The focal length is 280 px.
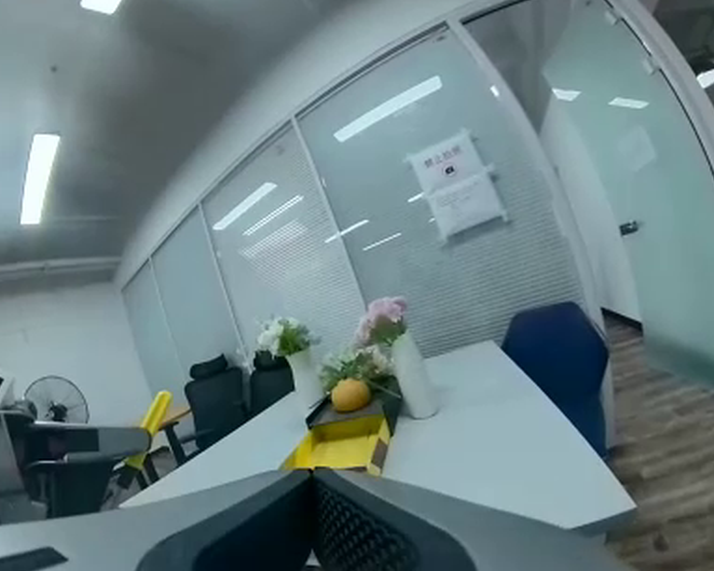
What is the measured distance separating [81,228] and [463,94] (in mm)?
4144

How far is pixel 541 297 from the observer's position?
1.236 metres

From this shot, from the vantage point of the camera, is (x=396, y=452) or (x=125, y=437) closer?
(x=125, y=437)

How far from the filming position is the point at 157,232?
2618 millimetres

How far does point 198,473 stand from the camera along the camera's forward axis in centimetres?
60.2

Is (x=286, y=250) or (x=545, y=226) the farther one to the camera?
(x=286, y=250)

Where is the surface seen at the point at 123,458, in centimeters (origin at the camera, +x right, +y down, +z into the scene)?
(-20.1, 14.6, 16.5)

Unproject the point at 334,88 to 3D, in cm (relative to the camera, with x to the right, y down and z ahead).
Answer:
(-10.6, -124.2, 163.5)

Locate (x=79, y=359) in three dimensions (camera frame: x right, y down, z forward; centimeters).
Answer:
(-351.5, 82.0, 247.5)

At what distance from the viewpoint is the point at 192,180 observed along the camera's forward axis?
2300 mm

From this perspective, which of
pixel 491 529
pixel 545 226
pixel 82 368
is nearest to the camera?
pixel 491 529

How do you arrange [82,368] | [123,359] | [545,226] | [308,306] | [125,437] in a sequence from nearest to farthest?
[125,437] → [545,226] → [308,306] → [82,368] → [123,359]

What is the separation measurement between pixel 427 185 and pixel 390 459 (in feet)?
4.313

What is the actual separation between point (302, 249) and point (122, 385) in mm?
3262

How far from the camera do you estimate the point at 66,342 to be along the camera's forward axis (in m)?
2.418

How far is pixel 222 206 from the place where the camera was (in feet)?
6.972

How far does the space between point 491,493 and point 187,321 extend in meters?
2.834

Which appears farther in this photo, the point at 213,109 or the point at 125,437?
the point at 213,109

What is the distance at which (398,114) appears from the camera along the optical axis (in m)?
1.489

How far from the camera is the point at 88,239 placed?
2.779 meters

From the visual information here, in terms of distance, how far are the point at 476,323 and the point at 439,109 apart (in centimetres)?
111.2

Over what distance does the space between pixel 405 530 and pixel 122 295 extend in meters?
4.642

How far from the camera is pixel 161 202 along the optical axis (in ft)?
8.421
